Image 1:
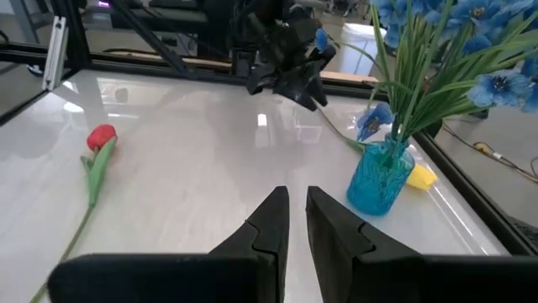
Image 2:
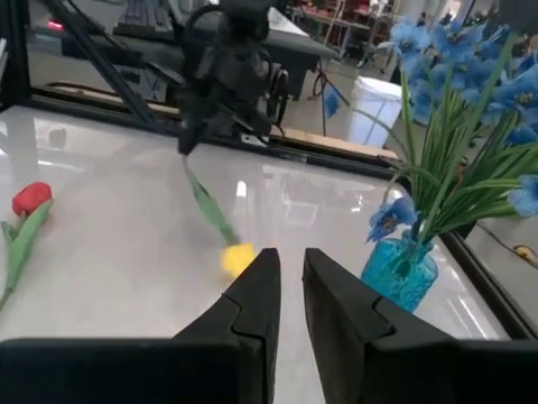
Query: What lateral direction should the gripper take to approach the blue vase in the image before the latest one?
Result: Right
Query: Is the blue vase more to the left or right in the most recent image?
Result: Right
